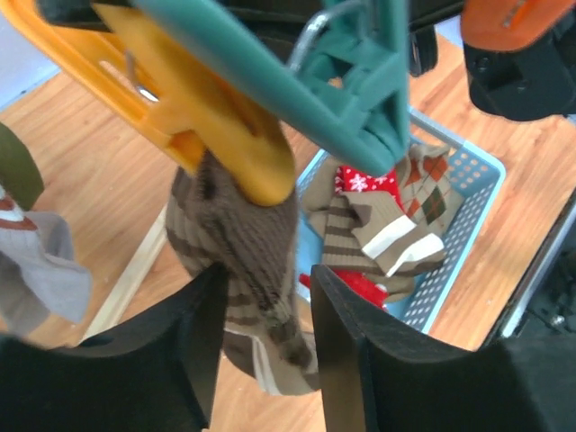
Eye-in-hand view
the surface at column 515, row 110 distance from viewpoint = 19.9 centimetres.
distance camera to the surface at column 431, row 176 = 53.5 centimetres.
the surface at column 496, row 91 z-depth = 19.2 centimetres.
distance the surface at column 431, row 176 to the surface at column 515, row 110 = 34.5 centimetres.
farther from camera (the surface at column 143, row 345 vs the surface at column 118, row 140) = The surface at column 118, row 140.
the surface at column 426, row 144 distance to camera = 54.3 centimetres.
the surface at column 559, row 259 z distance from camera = 56.4 centimetres.
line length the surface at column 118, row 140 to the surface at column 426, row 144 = 43.1 centimetres.
